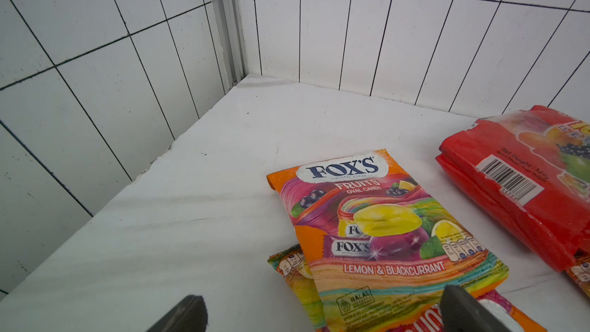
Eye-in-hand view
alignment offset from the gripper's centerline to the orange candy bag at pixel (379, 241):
52 millimeters right; 34 millimeters down.
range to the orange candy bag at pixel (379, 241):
172 millimeters.
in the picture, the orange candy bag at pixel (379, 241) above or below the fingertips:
Above.
